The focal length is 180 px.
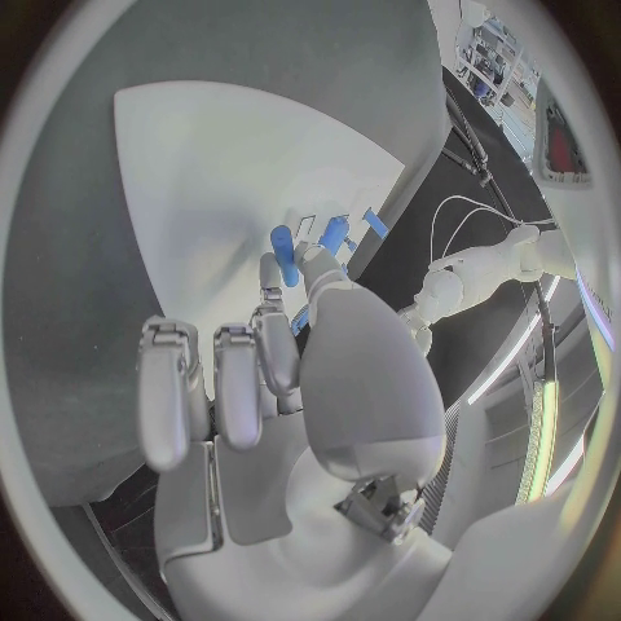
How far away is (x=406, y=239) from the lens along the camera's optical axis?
2.231 ft

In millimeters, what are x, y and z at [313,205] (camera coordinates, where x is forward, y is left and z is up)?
(152, -8, 78)

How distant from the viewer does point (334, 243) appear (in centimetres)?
17.6

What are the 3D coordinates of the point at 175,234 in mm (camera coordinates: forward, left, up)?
(74, 69, 32)

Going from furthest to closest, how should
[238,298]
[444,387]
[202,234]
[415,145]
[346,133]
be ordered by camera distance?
[444,387], [415,145], [238,298], [346,133], [202,234]

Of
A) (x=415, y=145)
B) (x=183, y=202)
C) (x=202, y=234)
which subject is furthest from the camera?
(x=415, y=145)

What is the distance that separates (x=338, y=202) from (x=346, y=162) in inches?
1.68

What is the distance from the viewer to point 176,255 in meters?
0.082

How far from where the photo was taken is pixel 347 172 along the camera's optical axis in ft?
0.502

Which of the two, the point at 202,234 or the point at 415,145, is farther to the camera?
the point at 415,145

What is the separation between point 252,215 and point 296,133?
0.052 metres

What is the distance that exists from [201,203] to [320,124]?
87 millimetres

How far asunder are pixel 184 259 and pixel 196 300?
37 millimetres

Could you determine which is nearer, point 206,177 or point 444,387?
point 206,177

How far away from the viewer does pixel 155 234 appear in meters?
0.065

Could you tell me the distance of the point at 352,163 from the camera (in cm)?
14.9

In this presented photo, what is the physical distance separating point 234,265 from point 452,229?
835 millimetres

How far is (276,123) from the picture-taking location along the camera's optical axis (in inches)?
2.90

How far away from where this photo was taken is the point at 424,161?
1.161ft

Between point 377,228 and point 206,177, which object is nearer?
point 206,177

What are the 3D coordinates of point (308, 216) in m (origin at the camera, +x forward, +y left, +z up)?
(0.139, -0.003, 0.063)

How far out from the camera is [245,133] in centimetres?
6.7
